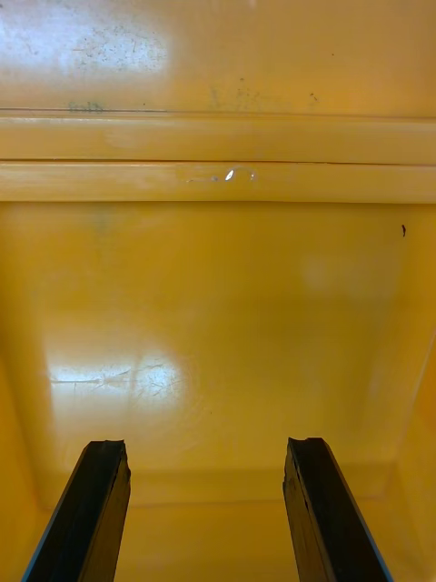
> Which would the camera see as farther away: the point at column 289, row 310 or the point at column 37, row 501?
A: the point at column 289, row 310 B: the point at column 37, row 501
B: the point at column 37, row 501
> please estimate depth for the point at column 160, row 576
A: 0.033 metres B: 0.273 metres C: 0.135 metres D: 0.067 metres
B: 0.273 metres
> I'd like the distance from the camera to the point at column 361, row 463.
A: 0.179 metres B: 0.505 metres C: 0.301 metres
C: 0.301 metres
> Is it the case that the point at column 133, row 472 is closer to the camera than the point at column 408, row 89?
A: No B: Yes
A: No
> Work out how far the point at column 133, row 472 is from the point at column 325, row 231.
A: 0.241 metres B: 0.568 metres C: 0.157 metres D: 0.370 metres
A: 0.241 metres
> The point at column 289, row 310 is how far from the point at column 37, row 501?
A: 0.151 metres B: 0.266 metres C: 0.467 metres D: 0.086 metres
B: 0.266 metres
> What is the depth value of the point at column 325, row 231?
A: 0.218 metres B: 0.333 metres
A: 0.218 metres
